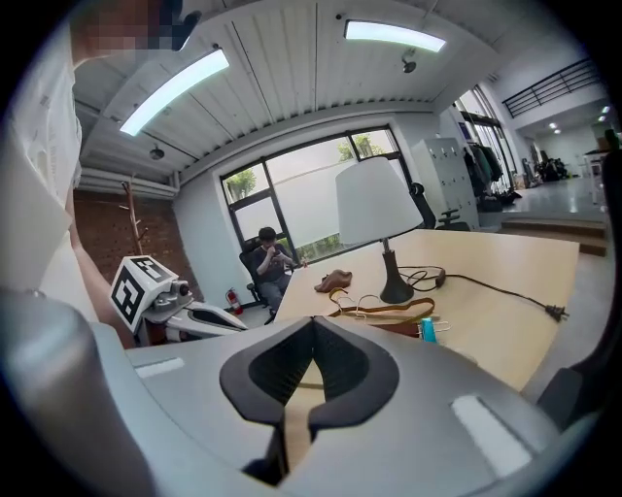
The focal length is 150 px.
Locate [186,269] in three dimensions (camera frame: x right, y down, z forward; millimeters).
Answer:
(-2415, 476, 2242)

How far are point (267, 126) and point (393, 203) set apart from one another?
8.837 feet

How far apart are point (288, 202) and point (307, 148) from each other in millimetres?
1097

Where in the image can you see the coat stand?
(131, 210)

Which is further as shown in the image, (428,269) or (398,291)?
(428,269)

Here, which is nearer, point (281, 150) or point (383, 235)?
point (383, 235)

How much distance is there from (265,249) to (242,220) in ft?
4.126

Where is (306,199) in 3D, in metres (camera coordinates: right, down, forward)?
(-0.127, -0.797, 2.535)

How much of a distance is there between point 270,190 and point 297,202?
535 millimetres

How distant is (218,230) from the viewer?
2317mm

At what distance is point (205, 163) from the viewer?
2.040 meters

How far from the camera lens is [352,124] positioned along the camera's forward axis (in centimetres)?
216.5

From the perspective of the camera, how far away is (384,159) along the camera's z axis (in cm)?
28.2

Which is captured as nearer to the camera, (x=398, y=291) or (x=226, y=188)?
(x=398, y=291)

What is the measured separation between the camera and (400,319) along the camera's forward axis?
0.278m

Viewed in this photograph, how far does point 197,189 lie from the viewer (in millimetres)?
2224

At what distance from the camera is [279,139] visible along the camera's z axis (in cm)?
212.5

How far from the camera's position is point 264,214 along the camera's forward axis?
257.0 cm
